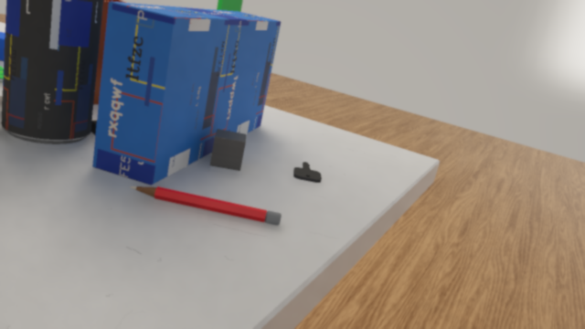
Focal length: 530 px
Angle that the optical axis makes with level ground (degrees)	17
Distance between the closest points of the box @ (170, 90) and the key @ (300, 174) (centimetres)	7.2
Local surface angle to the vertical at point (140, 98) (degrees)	0
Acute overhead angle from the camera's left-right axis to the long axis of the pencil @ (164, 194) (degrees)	3
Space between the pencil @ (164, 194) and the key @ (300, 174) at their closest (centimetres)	9.8
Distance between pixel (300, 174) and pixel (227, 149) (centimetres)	6.8
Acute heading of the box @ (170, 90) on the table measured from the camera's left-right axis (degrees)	74
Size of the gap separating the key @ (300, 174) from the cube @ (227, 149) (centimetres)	4.6
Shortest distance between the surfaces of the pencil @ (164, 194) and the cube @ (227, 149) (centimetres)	8.3
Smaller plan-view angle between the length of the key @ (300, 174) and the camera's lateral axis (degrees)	90
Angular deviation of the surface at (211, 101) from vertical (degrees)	0
